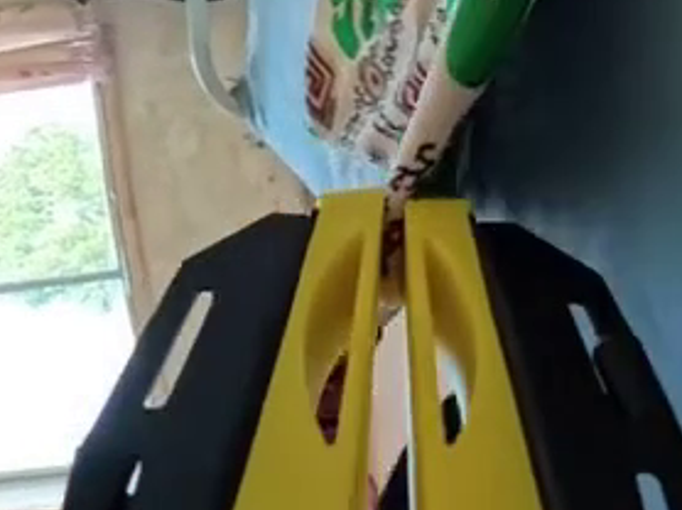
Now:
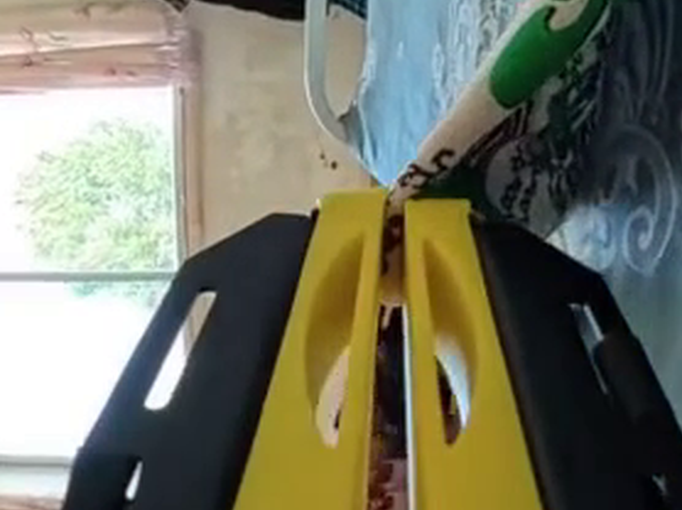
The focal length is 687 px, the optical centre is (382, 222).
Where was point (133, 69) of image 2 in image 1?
[47, 69]
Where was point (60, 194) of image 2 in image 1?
[1, 207]
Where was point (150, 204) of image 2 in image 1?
[94, 207]
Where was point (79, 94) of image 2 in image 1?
out of view
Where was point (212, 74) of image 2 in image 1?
[127, 66]
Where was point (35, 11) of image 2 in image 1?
out of view
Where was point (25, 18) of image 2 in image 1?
out of view
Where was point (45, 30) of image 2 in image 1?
out of view
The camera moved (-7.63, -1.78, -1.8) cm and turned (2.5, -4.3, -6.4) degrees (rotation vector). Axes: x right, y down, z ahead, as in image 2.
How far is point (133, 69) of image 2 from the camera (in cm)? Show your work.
In image 1: (47, 69)
Lens distortion: too large to triangulate
Depth by eye ≈ 345.9 cm
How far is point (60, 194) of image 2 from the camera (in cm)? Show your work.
In image 1: (1, 207)
Lens distortion: too large to triangulate
Depth by eye ≈ 373.4 cm
